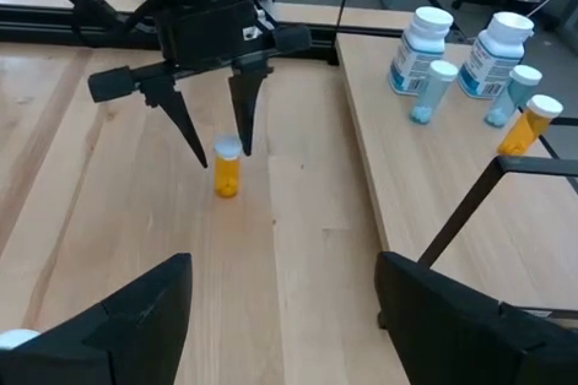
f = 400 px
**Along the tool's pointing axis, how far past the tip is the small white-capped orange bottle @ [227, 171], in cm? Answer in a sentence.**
In the gripper's forward direction, the gap from the tips to the small white-capped orange bottle @ [227, 171] measures 25.7 cm.

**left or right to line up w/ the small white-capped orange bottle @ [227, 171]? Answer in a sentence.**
Relative to the end effector, the small white-capped orange bottle @ [227, 171] falls on the left.

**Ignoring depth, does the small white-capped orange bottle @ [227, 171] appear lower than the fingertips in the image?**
No.

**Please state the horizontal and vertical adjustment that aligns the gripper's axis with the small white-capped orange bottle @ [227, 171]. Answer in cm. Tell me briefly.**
You'd move 2.7 cm left and 4.9 cm down.

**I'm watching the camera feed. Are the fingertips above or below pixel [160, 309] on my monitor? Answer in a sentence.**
The fingertips appear above pixel [160, 309] in the picture.

